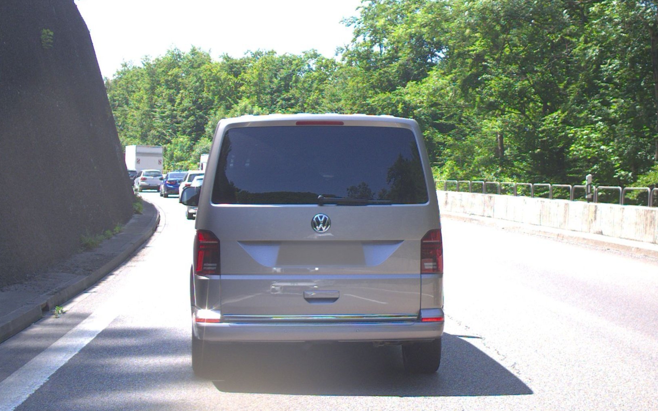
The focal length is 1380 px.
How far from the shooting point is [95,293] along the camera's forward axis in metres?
17.7

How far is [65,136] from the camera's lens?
80.6ft

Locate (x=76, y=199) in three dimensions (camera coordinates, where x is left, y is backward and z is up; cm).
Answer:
(436, -2381, 10)

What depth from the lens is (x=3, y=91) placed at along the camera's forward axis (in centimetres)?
1953

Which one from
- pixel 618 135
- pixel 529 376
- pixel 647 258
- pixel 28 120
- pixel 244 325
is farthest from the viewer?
pixel 618 135

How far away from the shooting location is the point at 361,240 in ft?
30.8

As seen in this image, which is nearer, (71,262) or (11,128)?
(11,128)

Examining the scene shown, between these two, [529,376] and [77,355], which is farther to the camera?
[77,355]

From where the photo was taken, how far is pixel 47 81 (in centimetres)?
2428

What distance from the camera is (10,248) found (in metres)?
16.9

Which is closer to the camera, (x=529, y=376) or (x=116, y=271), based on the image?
(x=529, y=376)

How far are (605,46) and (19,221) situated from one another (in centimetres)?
3215

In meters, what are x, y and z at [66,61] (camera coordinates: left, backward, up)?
(5.44, -28.57, 2.97)

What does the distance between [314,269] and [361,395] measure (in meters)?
1.06

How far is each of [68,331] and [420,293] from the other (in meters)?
5.14

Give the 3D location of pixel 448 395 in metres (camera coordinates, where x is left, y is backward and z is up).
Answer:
(-0.84, -9.71, -1.33)

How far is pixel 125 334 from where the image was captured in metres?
13.2

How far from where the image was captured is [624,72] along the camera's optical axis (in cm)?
4356

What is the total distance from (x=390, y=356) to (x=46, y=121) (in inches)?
567

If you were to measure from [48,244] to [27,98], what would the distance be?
3.13 m

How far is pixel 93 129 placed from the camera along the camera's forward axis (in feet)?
99.2

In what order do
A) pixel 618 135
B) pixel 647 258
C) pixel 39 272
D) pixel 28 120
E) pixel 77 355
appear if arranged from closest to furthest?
pixel 77 355 < pixel 39 272 < pixel 28 120 < pixel 647 258 < pixel 618 135

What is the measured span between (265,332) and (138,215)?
93.6 feet
